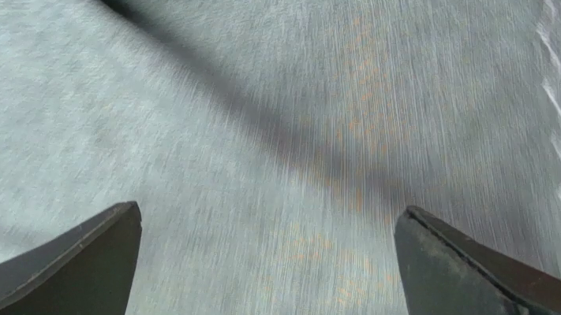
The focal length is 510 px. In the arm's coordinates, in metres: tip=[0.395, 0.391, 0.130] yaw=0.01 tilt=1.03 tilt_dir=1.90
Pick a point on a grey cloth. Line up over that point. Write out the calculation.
Grey cloth: pixel (275, 55)
Going straight down, the gripper lands at: (372, 207)
Gap right in the image ≈ -0.049 m
Gap up in the image ≈ 0.079 m
Image right, in the arm's axes = (cos(yaw), sin(yaw)) = (cos(0.01), sin(0.01)) = (1.000, 0.010)
Image up, in the arm's axes = (-sin(yaw), cos(yaw)) = (-0.010, 1.000)
Move = gap right × image right + gap up × image up = -0.049 × (1.000, 0.010) + 0.079 × (-0.010, 1.000) = (-0.050, 0.079) m
Goal = tip + move = (0.395, 0.391) + (-0.050, 0.079) = (0.345, 0.470) m
Distance to move = √((-0.050)² + 0.079²) = 0.093 m
Already lined up (within 0.02 m)? 0.093 ≥ 0.02, so no
